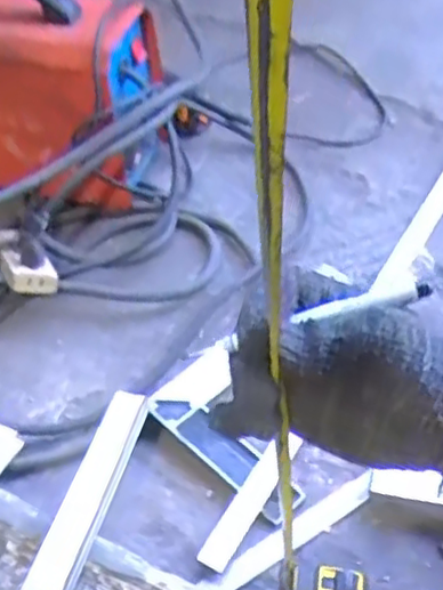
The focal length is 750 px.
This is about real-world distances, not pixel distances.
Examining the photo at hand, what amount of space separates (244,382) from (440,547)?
39.3 cm

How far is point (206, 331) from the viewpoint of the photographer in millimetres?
860

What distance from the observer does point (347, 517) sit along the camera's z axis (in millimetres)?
684

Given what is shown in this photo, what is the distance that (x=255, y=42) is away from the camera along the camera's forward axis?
25.2cm

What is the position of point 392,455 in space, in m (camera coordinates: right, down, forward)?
(0.090, 0.084, 0.381)

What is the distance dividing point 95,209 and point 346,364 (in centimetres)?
66.3

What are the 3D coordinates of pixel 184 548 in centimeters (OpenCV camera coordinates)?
(-3.5, 23.7, 67.9)

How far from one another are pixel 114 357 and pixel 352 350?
0.512 m

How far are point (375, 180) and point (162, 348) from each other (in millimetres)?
381

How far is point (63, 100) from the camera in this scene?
84.9cm

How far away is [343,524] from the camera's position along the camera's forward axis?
68.2 centimetres

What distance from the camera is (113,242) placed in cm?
95.3

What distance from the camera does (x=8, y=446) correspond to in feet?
2.046

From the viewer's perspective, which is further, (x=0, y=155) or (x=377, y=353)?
(x=0, y=155)

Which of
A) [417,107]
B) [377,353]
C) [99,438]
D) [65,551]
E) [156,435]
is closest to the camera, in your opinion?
[377,353]

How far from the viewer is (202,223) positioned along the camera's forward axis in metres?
0.940

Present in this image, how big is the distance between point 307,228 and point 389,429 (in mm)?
602

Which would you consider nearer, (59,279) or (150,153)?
(59,279)

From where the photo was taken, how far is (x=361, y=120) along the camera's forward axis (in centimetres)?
108.1

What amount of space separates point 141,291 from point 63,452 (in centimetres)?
20.8

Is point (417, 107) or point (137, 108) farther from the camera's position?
point (417, 107)

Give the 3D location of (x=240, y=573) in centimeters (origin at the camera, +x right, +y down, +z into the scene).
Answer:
(1.6, 25.0, 64.6)

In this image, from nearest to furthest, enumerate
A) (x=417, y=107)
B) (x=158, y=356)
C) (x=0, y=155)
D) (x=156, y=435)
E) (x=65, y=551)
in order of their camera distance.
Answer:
(x=65, y=551) < (x=156, y=435) < (x=158, y=356) < (x=0, y=155) < (x=417, y=107)
